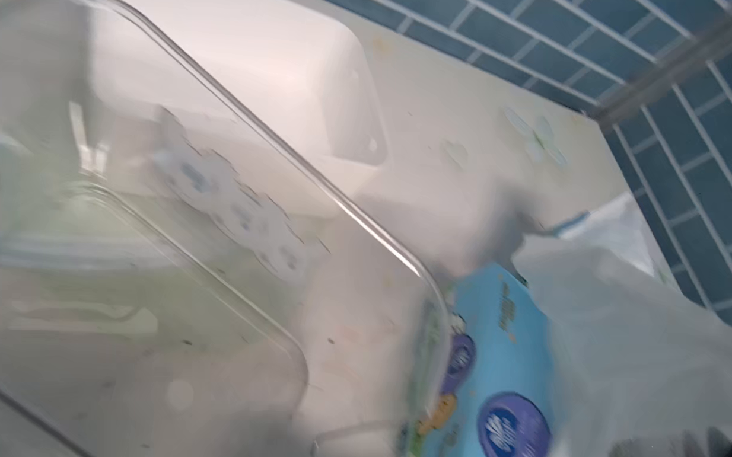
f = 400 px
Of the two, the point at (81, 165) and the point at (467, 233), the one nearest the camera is the point at (81, 165).
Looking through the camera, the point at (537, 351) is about 10.2 inches away.
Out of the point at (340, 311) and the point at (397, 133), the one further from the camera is the point at (397, 133).
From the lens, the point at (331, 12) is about 17.3 inches away.
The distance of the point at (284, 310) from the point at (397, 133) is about 9.0 inches.
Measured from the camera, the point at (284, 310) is 9.5 inches away.
